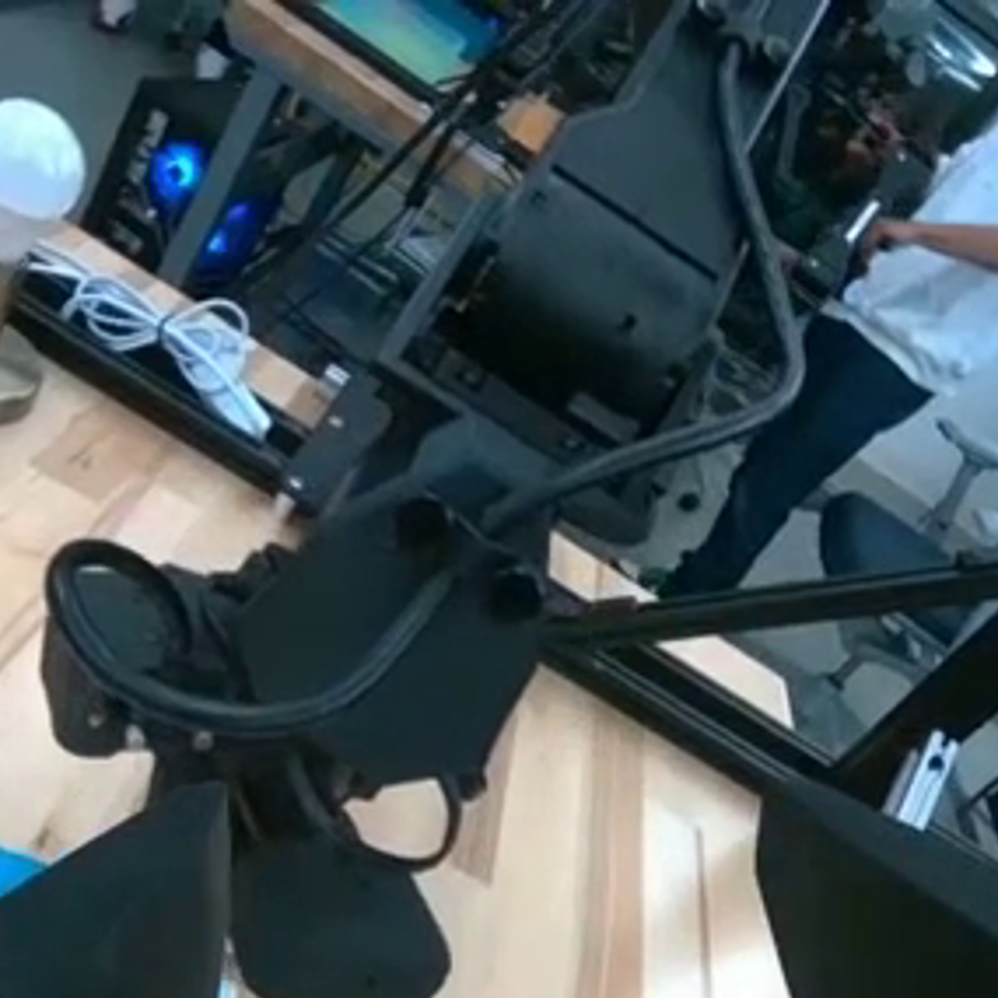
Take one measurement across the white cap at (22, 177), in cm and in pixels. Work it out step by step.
Real size ~ 7.3 cm
Opposite edges: (22, 99), (22, 257)
Apparent size = 257 - 99 = 158 px
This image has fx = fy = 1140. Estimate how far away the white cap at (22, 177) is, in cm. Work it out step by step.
Distance = focal length * real size / apparent size = 1140 * 7.3 / 158 = 52.7 cm
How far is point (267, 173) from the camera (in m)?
2.299
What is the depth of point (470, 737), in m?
0.265
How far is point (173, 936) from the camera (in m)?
0.086
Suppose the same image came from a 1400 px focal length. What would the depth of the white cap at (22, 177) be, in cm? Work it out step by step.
Distance = focal length * real size / apparent size = 1400 * 7.3 / 158 = 64.7 cm
